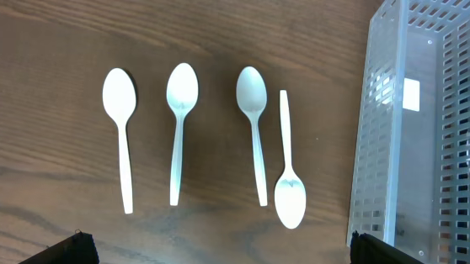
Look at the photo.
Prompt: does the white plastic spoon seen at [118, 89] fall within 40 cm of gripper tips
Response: Yes.

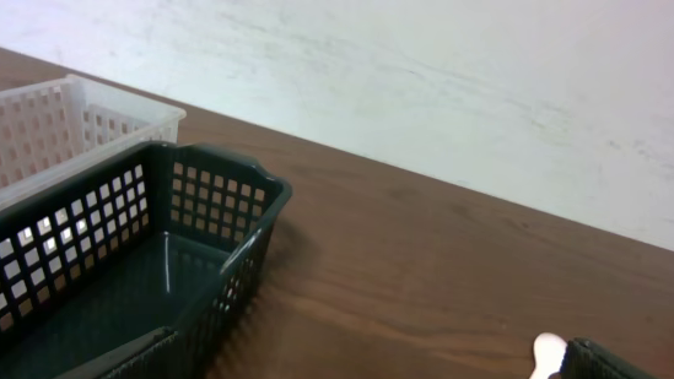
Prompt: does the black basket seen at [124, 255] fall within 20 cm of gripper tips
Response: No.

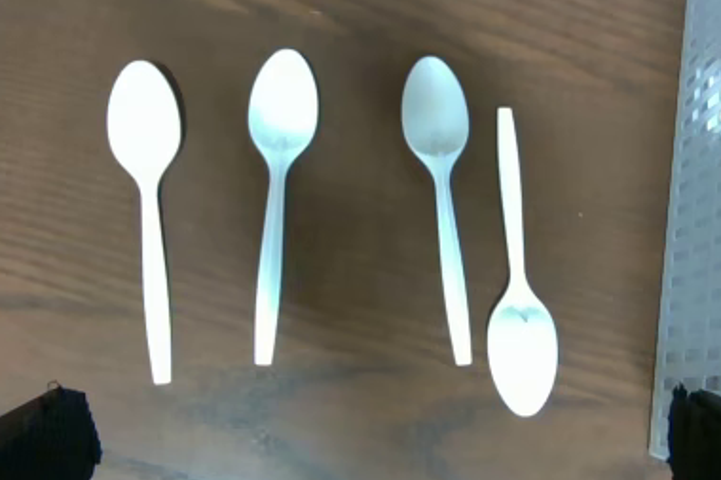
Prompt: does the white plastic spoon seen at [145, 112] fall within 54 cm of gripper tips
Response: Yes.

